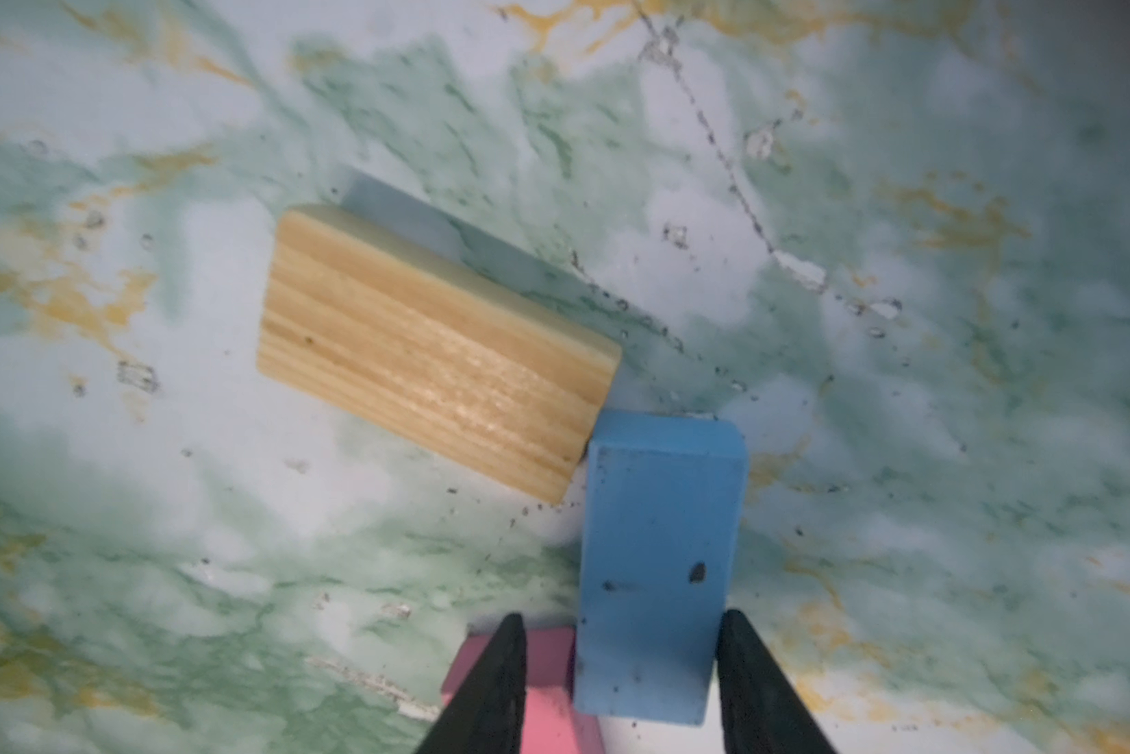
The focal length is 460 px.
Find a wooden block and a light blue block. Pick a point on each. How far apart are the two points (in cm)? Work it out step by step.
Wooden block: at (389, 330), depth ≈ 7.9 cm
Light blue block: at (668, 467), depth ≈ 8.1 cm
Offset in the image plane ≈ 5.4 cm
Depth offset = 8.1 − 7.9 = 0.2 cm
Straight-line distance = √(offset in the image plane² + depth offset²) = √(5.4² + 0.2²) = 5.4 cm
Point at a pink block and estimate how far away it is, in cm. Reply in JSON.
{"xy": [563, 753], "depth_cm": 10.2}
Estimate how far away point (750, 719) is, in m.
0.072
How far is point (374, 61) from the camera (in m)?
0.081
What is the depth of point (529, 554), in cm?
10.6
